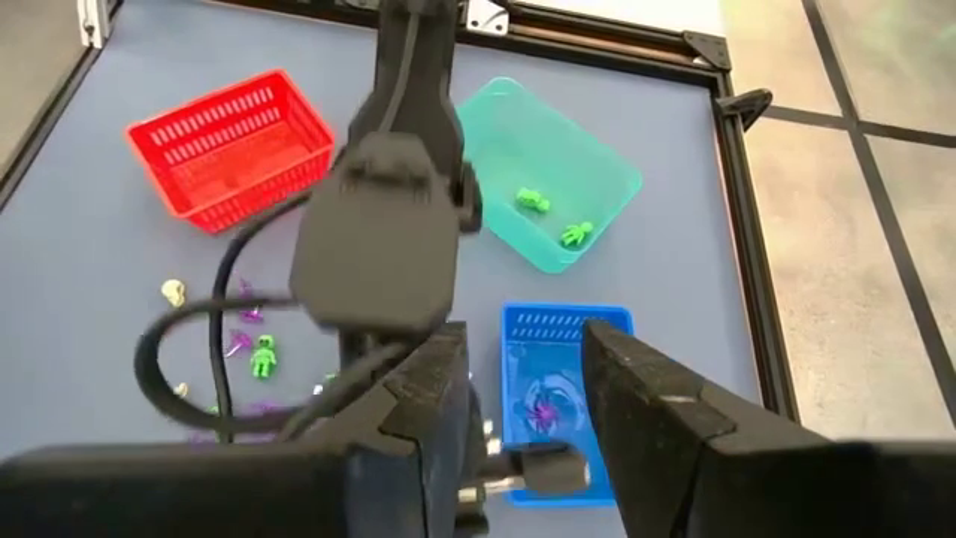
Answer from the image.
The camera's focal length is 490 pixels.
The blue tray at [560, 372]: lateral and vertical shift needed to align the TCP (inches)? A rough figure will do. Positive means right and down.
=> 3, 7
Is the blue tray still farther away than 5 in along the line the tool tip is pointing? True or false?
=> True.
